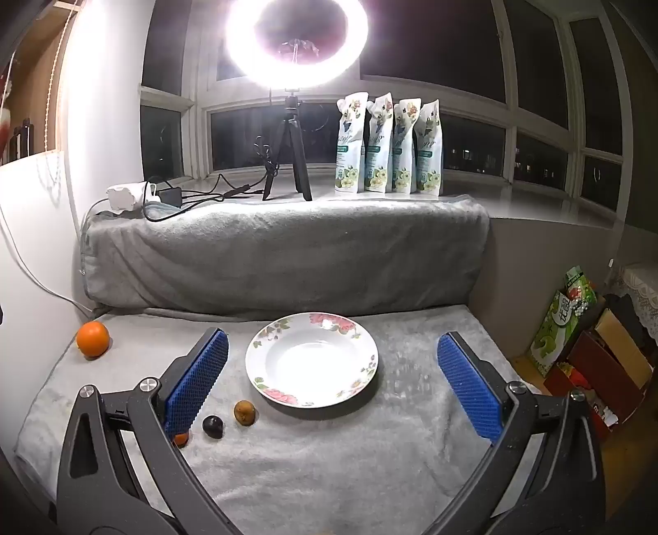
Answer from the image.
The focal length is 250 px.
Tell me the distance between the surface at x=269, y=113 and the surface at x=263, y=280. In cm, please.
Approximately 92.1 centimeters.
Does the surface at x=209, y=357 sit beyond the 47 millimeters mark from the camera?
Yep.
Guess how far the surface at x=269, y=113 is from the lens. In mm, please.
Approximately 982 millimeters.
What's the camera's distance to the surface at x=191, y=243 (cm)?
Approximately 36.1 centimeters.
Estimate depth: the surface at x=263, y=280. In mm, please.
Approximately 395 millimeters.
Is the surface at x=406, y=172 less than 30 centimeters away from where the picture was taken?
Nope.
